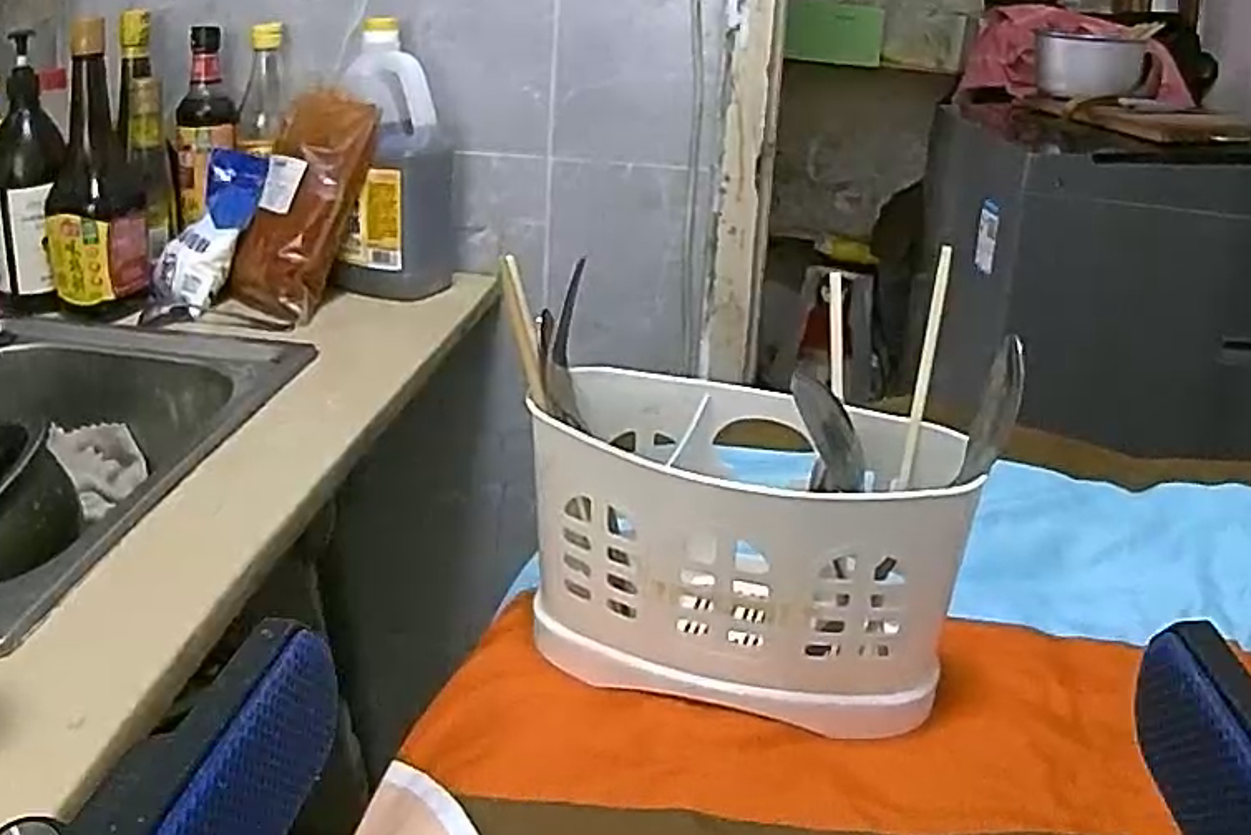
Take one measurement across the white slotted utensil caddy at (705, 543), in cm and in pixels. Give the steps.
Physical size ≈ 17.6 cm
Endpoints: (539, 510), (951, 593)
Apparent size = sqrt((951 - 539)^2 + (593 - 510)^2) = 420 px
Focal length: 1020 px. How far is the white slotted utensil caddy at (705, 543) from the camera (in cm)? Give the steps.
Depth = focal length * physical size / apparent size = 1020 * 17.6 / 420 = 42.7 cm
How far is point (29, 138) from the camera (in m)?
0.77
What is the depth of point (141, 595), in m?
0.46
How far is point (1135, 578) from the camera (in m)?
0.55
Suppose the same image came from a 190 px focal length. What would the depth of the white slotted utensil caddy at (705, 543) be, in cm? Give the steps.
Depth = focal length * physical size / apparent size = 190 * 17.6 / 420 = 8.0 cm
